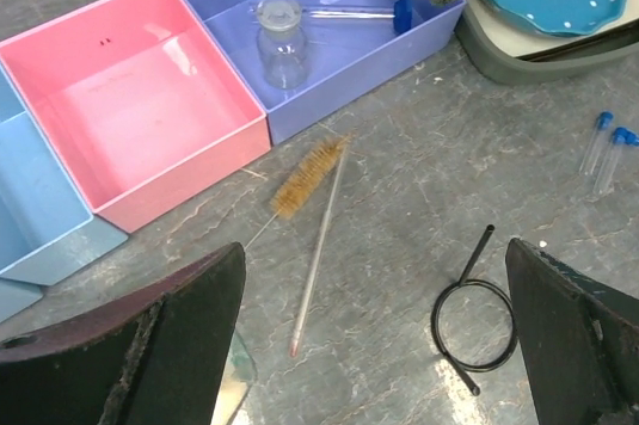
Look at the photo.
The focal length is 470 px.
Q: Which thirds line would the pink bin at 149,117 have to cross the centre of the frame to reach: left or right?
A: right
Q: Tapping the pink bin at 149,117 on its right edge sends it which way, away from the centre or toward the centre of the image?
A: away from the centre
